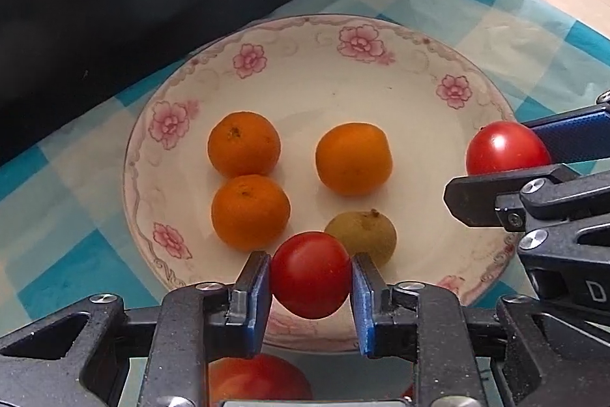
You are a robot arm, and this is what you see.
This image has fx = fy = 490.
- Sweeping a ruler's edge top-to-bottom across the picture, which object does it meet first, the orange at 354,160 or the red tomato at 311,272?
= the orange
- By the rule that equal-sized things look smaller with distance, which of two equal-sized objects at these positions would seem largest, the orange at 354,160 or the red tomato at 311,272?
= the red tomato
